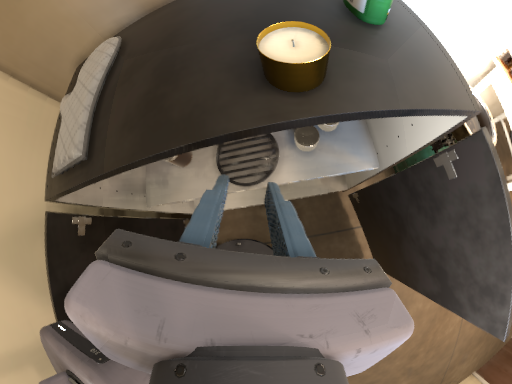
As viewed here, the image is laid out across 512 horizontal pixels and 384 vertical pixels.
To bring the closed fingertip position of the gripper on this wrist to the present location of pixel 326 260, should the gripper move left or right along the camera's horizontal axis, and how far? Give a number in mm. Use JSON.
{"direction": "right", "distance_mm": 41}

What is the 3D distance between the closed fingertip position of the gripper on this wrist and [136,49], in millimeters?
315

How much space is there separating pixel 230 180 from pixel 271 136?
166 mm

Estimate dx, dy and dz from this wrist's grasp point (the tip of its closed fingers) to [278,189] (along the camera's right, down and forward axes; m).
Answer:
(0.031, 0.001, -0.020)

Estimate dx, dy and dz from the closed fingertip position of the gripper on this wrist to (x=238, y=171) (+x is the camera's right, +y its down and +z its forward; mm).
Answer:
(-38, -53, 319)

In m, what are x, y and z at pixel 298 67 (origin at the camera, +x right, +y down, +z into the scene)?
(0.033, -0.096, 0.126)

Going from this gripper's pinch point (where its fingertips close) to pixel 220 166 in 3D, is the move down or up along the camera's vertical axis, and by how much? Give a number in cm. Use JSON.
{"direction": "up", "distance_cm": 6.8}

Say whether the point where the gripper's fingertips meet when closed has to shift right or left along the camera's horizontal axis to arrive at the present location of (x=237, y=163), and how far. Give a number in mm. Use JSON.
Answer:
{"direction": "left", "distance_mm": 41}

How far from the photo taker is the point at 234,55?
0.182 metres

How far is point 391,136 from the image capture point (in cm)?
37.6

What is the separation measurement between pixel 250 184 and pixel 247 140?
12.6 centimetres

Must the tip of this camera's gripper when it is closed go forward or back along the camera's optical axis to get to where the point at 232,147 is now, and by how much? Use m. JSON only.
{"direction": "forward", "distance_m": 0.349}

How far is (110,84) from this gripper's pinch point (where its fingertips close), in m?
0.293

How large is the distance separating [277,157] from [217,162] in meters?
0.169

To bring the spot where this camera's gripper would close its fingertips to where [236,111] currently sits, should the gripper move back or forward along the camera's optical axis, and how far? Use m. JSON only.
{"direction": "back", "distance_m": 0.038}

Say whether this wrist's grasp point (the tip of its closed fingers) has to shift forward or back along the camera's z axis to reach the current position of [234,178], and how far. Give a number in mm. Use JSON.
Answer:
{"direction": "forward", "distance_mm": 317}

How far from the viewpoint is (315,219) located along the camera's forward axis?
925 mm

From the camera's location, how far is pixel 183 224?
822 mm

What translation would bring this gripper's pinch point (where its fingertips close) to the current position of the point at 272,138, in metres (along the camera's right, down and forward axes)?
(0.055, -0.144, 0.312)

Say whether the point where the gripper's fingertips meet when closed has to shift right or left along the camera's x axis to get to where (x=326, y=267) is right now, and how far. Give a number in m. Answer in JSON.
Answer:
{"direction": "right", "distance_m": 0.040}
